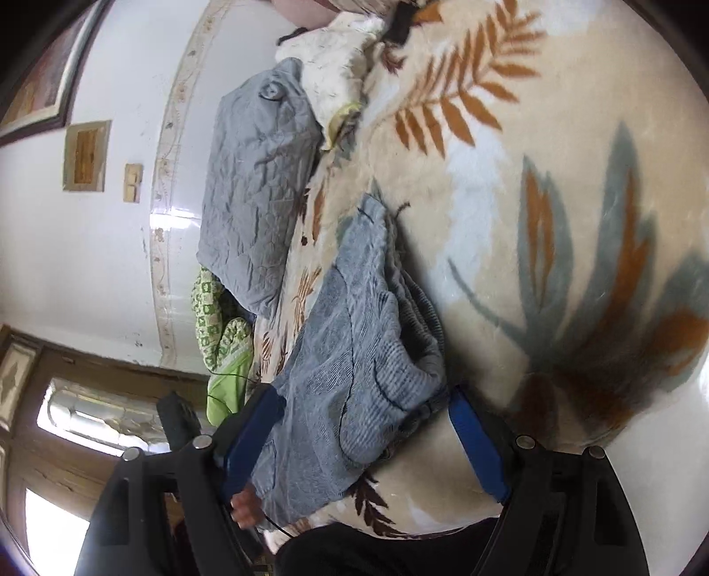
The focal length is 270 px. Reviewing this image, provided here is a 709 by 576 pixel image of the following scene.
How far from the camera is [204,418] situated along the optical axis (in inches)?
47.41

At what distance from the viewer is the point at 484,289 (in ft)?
0.366

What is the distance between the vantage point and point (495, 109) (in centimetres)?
10.0

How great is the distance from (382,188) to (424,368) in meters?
0.160

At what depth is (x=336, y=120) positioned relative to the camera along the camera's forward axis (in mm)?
342

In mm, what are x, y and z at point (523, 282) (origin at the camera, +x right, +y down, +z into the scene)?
(66, -12, 94)

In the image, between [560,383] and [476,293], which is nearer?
[560,383]

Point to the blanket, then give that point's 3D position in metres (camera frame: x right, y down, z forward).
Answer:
(553,199), at (0.076, -0.044, 0.080)

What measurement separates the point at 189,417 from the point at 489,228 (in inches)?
13.41

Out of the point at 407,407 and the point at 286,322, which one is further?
the point at 286,322

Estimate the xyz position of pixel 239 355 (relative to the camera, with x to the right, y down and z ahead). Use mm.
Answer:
(-399, 144, 841)

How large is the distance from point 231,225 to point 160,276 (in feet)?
2.471

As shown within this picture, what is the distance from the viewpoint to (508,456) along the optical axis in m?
0.067

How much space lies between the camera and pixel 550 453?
0.204ft

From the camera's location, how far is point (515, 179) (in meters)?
0.096

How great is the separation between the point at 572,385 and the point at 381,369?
8.3 cm

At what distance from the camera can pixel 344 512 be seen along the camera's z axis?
21.1cm

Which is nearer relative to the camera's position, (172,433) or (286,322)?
(172,433)

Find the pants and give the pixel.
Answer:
(354, 336)
